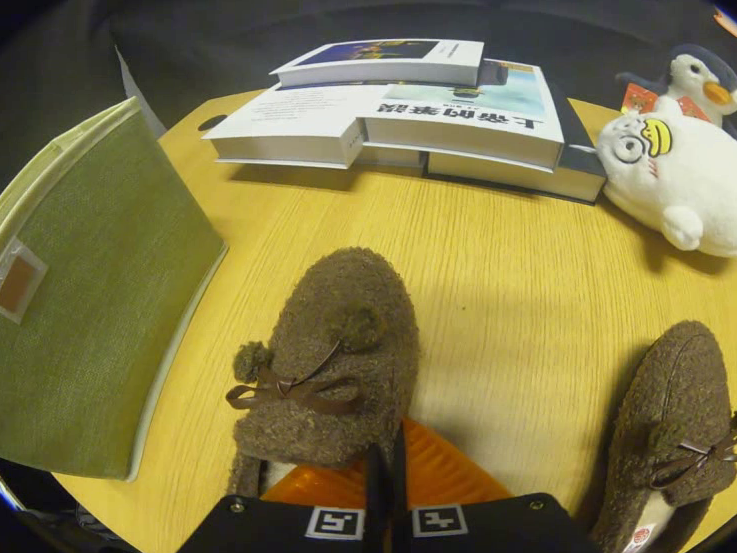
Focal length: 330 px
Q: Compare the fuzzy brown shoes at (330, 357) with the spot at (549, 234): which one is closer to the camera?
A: The fuzzy brown shoes at (330, 357)
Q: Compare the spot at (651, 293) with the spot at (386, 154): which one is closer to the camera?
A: The spot at (651, 293)
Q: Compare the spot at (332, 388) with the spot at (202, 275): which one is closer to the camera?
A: The spot at (332, 388)
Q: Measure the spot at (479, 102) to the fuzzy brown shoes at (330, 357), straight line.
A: 26.1 centimeters
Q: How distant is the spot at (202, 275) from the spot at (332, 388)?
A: 18.7 centimeters
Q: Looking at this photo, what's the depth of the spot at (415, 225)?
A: 25.6 centimeters
